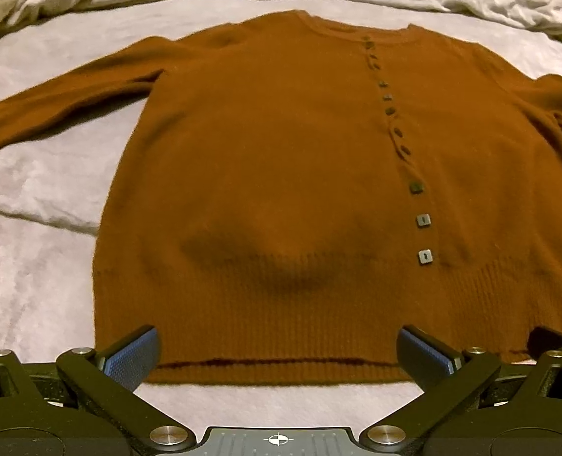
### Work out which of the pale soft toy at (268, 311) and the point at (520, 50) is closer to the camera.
I can't answer that: there isn't a pale soft toy in the photo.

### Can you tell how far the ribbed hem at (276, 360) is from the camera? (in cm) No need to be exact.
about 20 centimetres

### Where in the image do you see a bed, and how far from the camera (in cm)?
(4, 268), 24 centimetres

